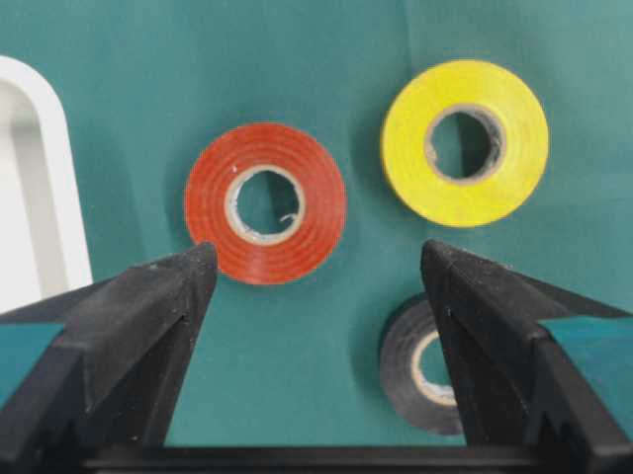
The vector from the round red tape roll located at x=258, y=259 to the yellow tape located at x=480, y=89 has a length of 5.0 inches.
The breadth of the yellow tape located at x=480, y=89 is about 3.0 inches.
The span of the round red tape roll located at x=258, y=259 from edge to edge is 2.9 inches.
